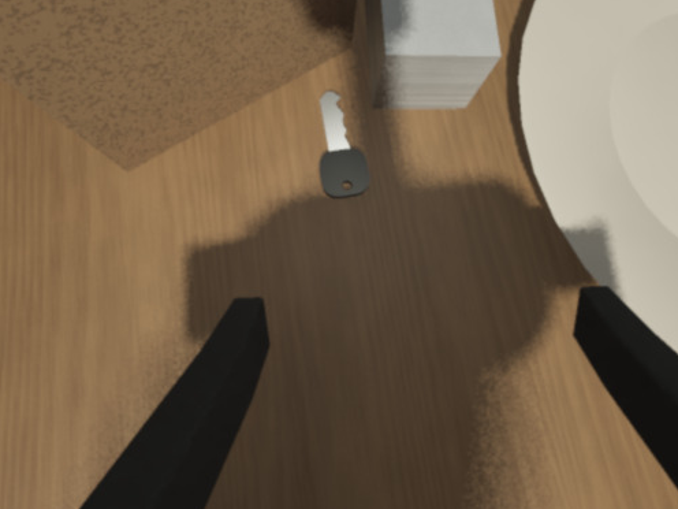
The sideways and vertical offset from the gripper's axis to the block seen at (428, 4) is 0.005 meters right and 0.082 meters up.
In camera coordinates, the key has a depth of 0.175 meters.
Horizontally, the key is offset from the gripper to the left.
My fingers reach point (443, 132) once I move 0.015 meters right, 0.034 meters up and 0.076 meters forward.
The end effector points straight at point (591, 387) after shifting 0.066 meters right and 0.049 meters down.
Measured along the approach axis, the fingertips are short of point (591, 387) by 0.022 meters.
